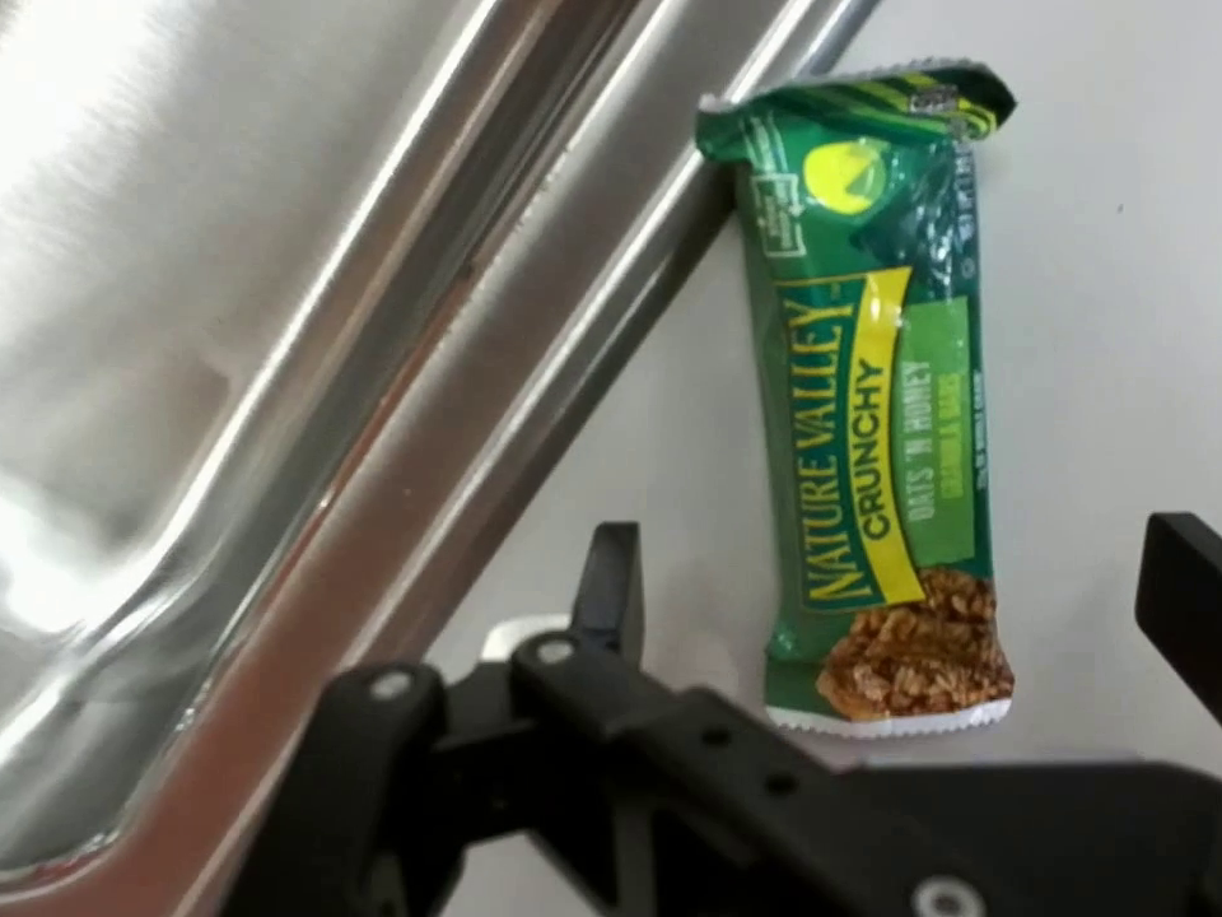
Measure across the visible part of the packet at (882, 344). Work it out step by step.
Actual span ≈ 13.3 cm
Edge pixels: (850, 78), (930, 730)
Span in the image = √((930 − 850)² + (730 − 78)²) = 657 px
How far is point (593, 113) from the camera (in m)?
0.178
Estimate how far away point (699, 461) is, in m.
0.208
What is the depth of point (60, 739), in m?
0.277
